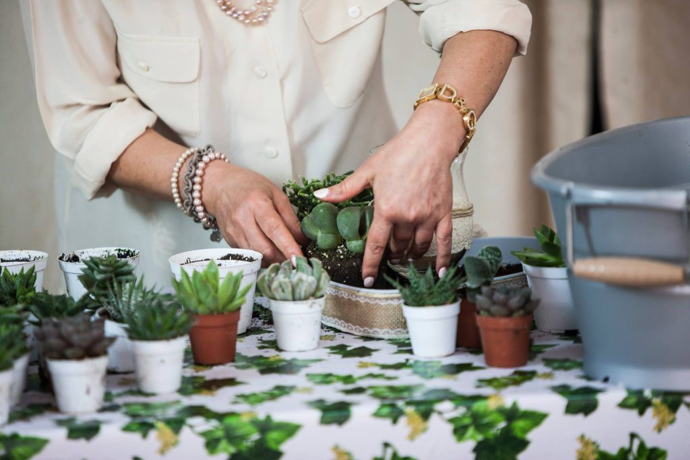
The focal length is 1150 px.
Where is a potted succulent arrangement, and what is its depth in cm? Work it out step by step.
Location: (549, 283)
Edge pixels: (536, 229), (560, 331)
Size in the image = √((560 - 536)² + (331 - 229)²) = 105 px
True size ≈ 10.0 cm
Distance = focal length × true size / size in the image = 1150 × 10.0 / 105 = 109.5 cm
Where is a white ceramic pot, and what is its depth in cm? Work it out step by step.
Location: (224, 270)
Edge pixels: (180, 252), (255, 289)
Size in the image = √((255 - 180)² + (289 - 252)²) = 84 px
True size ≈ 8.1 cm
Distance = focal length × true size / size in the image = 1150 × 8.1 / 84 = 110.9 cm
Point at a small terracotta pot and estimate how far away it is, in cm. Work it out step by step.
Location: (505, 340)
Edge pixels: (495, 317), (517, 367)
Size in the image = √((517 - 495)² + (367 - 317)²) = 55 px
True size ≈ 4.7 cm
Distance = focal length × true size / size in the image = 1150 × 4.7 / 55 = 98.3 cm
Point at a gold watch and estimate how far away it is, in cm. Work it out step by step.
Location: (456, 102)
Edge pixels: (430, 86), (475, 131)
Size in the image = √((475 - 430)² + (131 - 86)²) = 64 px
True size ≈ 6.7 cm
Distance = focal length × true size / size in the image = 1150 × 6.7 / 64 = 120.4 cm
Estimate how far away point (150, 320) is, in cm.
95.9
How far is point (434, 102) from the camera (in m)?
1.202
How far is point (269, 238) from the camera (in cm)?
121.4
